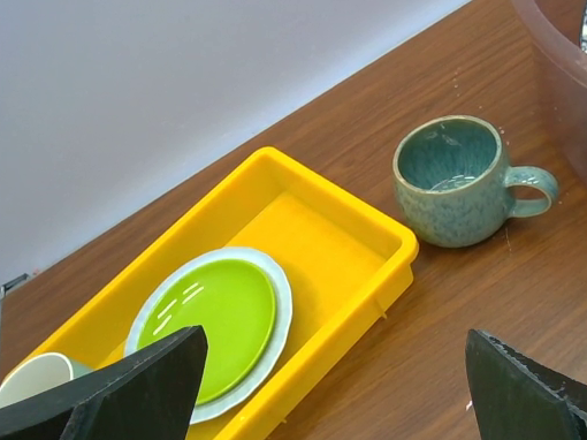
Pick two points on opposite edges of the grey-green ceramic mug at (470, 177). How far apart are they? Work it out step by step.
True size ≈ 11.2 cm
Edges: (443, 117), (495, 230)
Size in pixels = √((495 − 443)² + (230 − 117)²) = 124 px
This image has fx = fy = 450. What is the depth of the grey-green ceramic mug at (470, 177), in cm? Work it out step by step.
Distance from the camera = focal length × true size / size in pixels = 450 × 11.2 / 124 = 40.6 cm
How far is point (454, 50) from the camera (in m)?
0.59
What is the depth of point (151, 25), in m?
0.52
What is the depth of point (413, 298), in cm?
41.2
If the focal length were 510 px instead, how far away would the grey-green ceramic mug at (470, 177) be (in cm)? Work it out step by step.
Distance from the camera = focal length × true size / size in pixels = 510 × 11.2 / 124 = 46.1 cm
